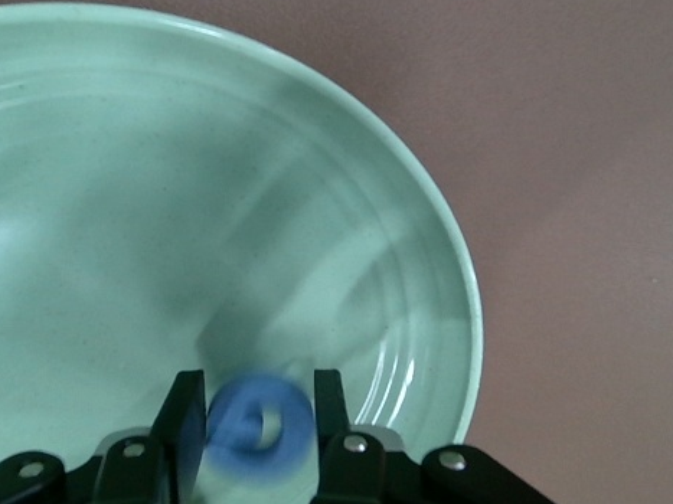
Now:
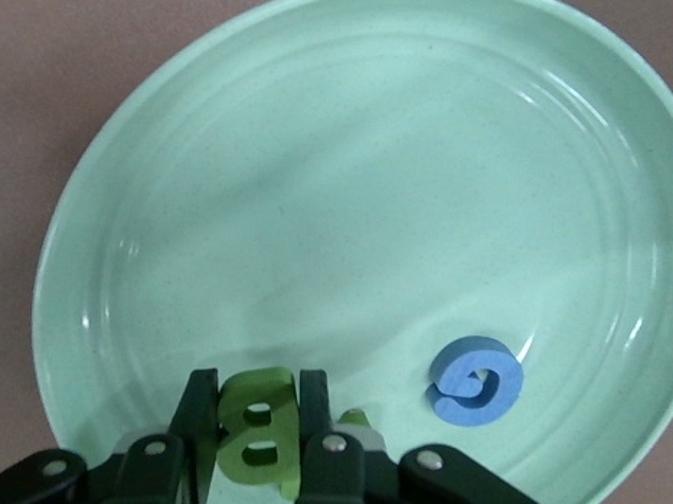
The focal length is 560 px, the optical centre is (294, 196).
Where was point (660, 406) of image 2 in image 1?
[460, 386]
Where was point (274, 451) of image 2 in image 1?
out of view
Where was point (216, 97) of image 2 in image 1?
out of view
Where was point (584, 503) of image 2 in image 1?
out of view
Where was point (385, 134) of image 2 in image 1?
[25, 198]
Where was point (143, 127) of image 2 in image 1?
out of view
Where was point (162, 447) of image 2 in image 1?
on the gripper
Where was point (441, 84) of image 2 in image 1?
[55, 125]
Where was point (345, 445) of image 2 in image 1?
on the gripper
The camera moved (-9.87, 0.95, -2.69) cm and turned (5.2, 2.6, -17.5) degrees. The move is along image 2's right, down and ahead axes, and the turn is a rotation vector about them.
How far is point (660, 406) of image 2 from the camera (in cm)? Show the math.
In image 1: (460, 386)
Lens distortion: small
With the camera's turn undone = (460, 386) rotated by (-5.2, -2.6, 17.5) degrees = (365, 481)
Parallax in x = 365 − 660 = -295 px
Pixels from centre = 365 − 294 = 71 px
Depth = (focal length × move right − pixels from centre × move ahead) / parallax = (560 × (-9.87) − 71 × (-2.69)) / (-295) = (-5527.2 − (-190.99)) / (-295) = -5336.21 / (-295) = 18.1 cm
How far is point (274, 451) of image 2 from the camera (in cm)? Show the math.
In image 1: out of view, so can't triangulate
Depth ≈ 15.2 cm
